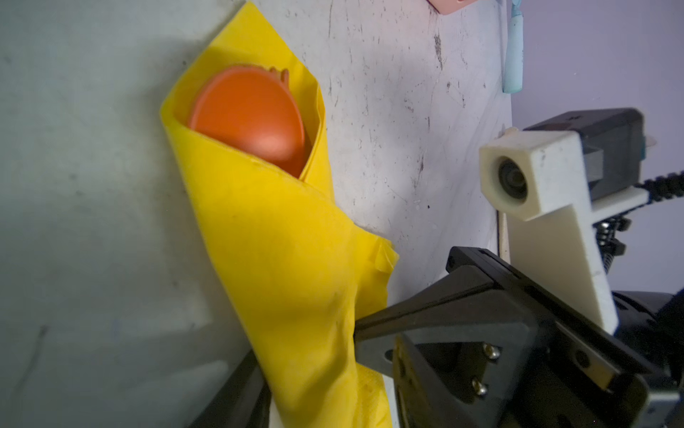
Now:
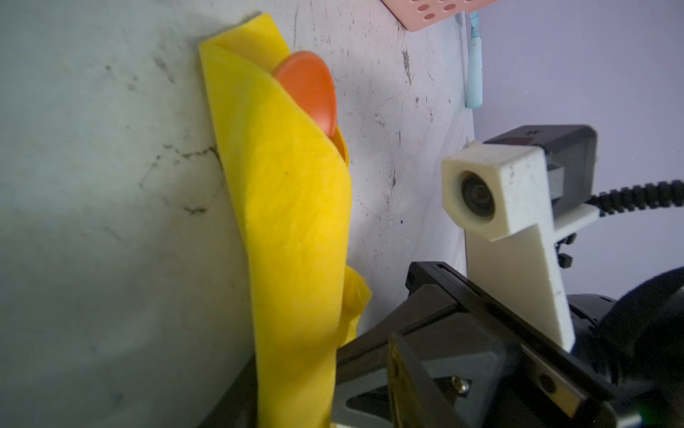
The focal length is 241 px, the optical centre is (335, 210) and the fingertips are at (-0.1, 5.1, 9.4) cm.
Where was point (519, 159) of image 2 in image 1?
[551, 143]
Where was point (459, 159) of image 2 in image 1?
[495, 146]
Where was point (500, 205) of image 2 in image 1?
[532, 186]
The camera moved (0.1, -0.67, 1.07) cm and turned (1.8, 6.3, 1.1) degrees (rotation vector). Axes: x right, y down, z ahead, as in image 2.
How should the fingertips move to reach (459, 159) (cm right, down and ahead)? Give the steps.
Same point in image 1: (495, 146)
Lens distortion: small
With the camera's turn undone = (495, 146) rotated by (-1.8, -6.3, -1.1) degrees = (457, 155)
Shift in y = 155 − 159 = -4 px, too small to triangulate
Depth ≈ 10.1 cm
Right of the camera = (x − centre x) × depth ÷ focal length = (459 − 335) × 10.1 ÷ 241 = 5.2 cm
Down from the camera = (y − centre y) × depth ÷ focal length = (159 − 210) × 10.1 ÷ 241 = -2.1 cm
Offset = (right, down, depth) − fingertips = (5.2, -2.1, 10.1) − (-0.1, 5.1, 9.4) = (5.3, -7.2, 0.7) cm
Between the fingers? no
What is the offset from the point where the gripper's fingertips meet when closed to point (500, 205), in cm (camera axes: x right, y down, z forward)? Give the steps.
Same point in image 1: (532, 186)
Lens distortion: small, but non-square pixels can throw off triangulation
Depth ≈ 8.8 cm
Right of the camera = (x − centre x) × depth ÷ focal length = (500 − 335) × 8.8 ÷ 241 = 6.0 cm
Down from the camera = (y − centre y) × depth ÷ focal length = (205 − 210) × 8.8 ÷ 241 = -0.2 cm
Offset = (right, down, depth) − fingertips = (6.0, -0.2, 8.8) − (-0.1, 5.1, 9.4) = (6.1, -5.3, -0.6) cm
Between the fingers? no
